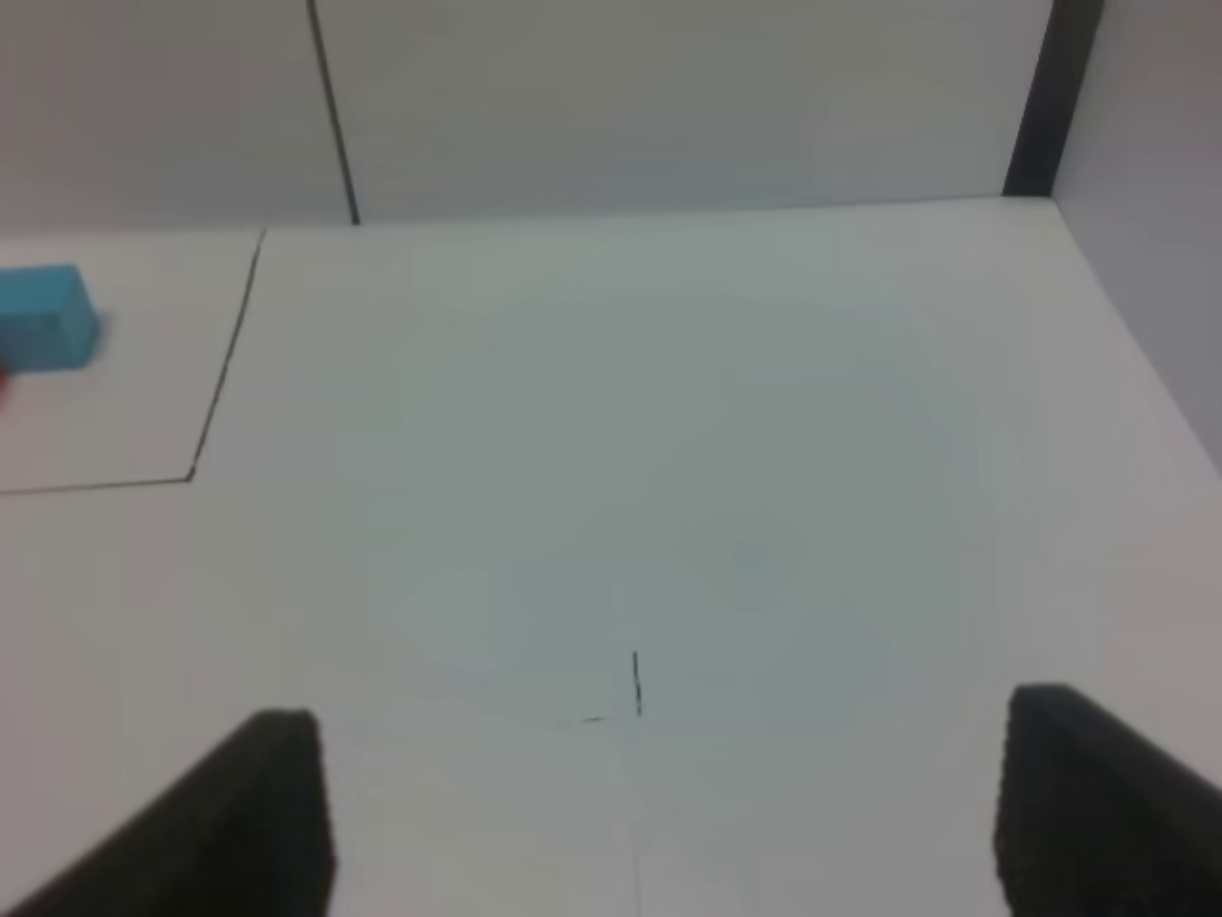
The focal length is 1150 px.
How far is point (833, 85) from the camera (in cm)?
66.2
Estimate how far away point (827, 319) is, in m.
0.621
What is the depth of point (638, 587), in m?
0.481
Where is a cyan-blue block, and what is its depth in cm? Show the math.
Pixel: (48, 319)
Edge pixels: (49, 266), (49, 369)
Span in the image = 369 - 266 = 103 px
Actual span ≈ 5.3 cm
Depth = focal length · actual span / span in the image = 1150 · 5.3 / 103 = 59.2 cm
